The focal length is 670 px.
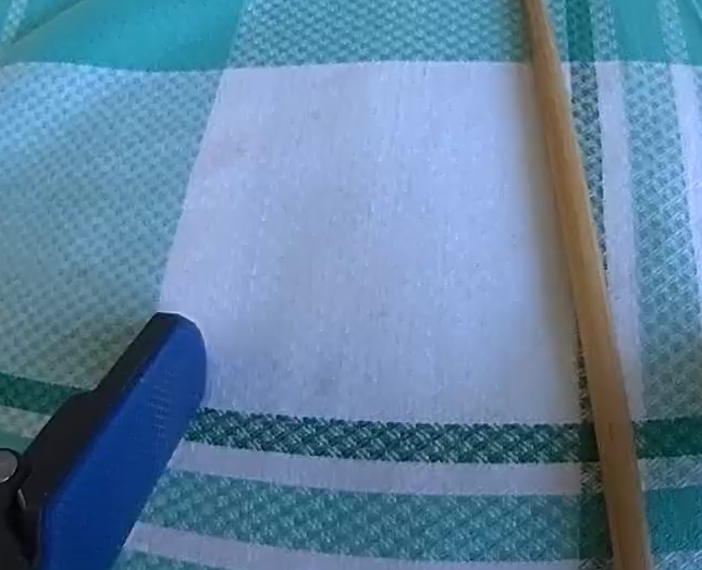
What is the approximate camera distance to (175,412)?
0.109m

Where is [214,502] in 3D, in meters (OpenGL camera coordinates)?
(-0.024, -0.038, -0.111)

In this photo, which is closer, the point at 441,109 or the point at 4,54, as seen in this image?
the point at 441,109

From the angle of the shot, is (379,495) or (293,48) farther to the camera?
(293,48)

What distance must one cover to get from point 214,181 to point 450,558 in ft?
0.274

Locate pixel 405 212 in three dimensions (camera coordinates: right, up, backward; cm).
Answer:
(1.0, 1.3, -12.4)

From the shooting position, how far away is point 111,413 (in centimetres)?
9.1

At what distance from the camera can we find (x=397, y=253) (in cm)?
12.1

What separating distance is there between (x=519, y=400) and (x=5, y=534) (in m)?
0.080

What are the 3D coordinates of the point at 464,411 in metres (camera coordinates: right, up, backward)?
(0.018, -0.021, -0.109)

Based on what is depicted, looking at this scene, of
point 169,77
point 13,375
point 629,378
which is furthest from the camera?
point 169,77

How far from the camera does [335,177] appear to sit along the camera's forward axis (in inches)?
5.10

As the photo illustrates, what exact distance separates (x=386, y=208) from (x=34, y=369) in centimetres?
7.9

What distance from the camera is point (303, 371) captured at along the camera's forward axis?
0.117 m

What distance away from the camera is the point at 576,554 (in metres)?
0.097

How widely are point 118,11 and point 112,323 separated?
83mm

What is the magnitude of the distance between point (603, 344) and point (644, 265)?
0.017 metres

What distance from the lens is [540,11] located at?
13.6 centimetres

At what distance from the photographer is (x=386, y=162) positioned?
0.128m

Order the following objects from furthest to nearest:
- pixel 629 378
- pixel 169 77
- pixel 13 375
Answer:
pixel 169 77 → pixel 13 375 → pixel 629 378

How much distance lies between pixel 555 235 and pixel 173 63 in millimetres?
94

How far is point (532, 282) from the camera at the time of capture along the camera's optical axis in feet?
0.377
